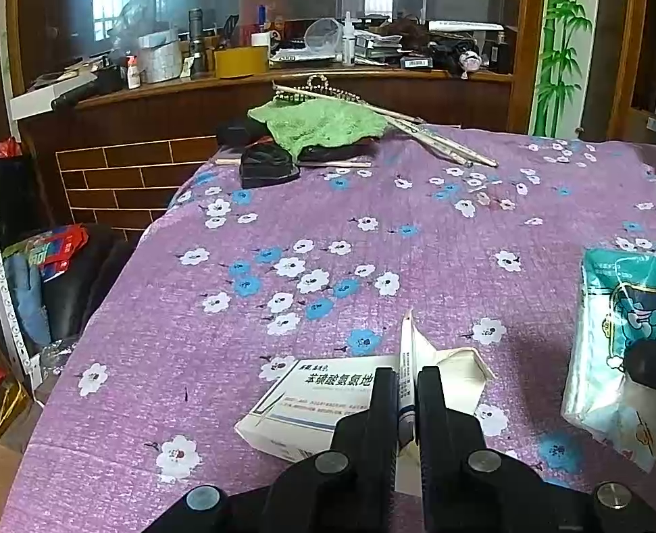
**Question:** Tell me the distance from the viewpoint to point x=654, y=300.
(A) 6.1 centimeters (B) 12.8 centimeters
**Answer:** B

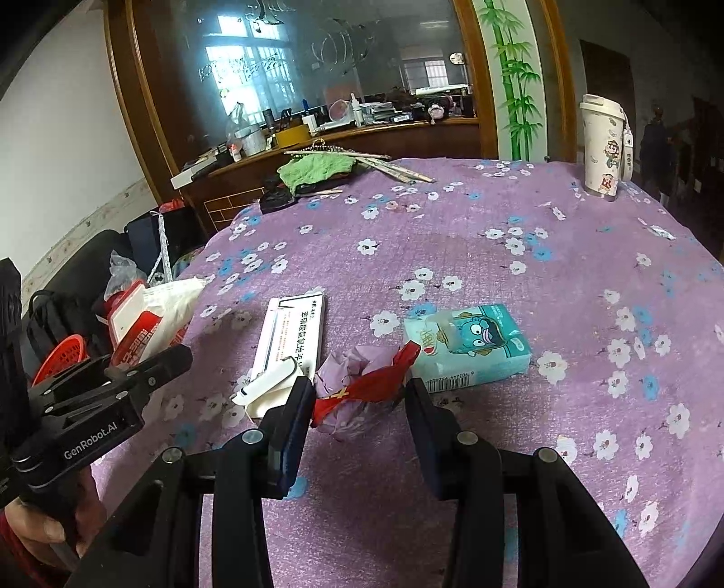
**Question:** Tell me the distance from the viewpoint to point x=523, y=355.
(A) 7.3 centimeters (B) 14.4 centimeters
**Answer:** B

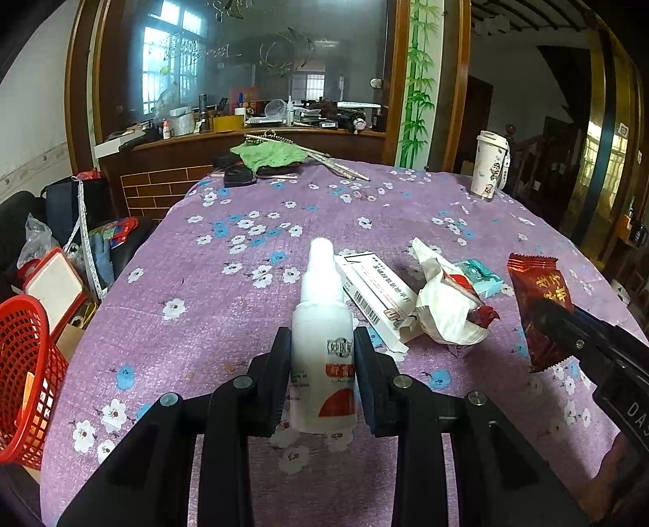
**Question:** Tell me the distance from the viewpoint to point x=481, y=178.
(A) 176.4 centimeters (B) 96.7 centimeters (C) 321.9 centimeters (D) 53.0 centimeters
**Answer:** D

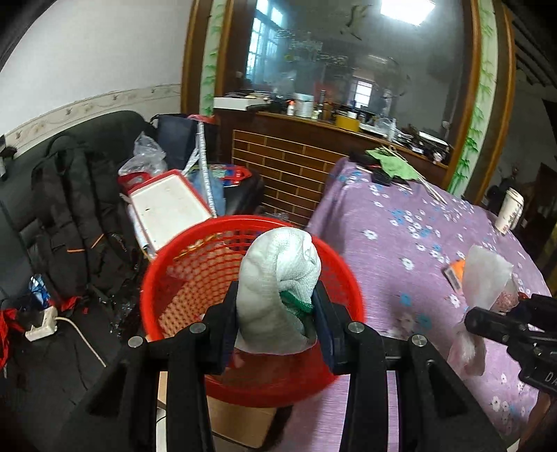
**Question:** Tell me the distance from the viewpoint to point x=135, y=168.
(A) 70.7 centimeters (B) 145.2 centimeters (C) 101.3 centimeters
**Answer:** A

